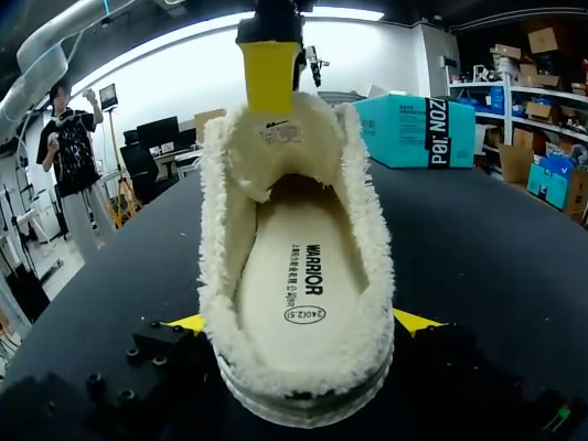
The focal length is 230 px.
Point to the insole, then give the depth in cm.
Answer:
[305, 272], 11.4 cm

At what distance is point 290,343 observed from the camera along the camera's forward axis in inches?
2.81

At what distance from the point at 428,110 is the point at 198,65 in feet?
11.596

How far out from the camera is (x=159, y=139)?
105.12 inches

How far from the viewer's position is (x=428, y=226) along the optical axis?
0.198 metres

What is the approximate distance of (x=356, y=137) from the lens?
10.7 centimetres

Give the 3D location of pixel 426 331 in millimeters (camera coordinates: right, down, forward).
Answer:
(47, 39, 65)

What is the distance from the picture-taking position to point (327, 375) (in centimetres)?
4.6

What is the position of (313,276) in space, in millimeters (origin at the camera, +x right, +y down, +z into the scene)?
(10, 27, 111)

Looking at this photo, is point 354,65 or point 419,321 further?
point 354,65

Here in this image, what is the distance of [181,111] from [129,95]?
1109 millimetres

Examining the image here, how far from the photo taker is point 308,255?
12.6 centimetres

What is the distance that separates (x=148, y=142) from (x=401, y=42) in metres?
4.099

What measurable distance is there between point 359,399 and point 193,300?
122 millimetres

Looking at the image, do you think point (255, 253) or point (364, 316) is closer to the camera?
point (364, 316)

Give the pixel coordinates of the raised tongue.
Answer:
(281, 147)

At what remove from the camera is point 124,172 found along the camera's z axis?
2.369m

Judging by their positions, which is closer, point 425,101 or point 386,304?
point 386,304

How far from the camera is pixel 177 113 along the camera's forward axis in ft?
9.479
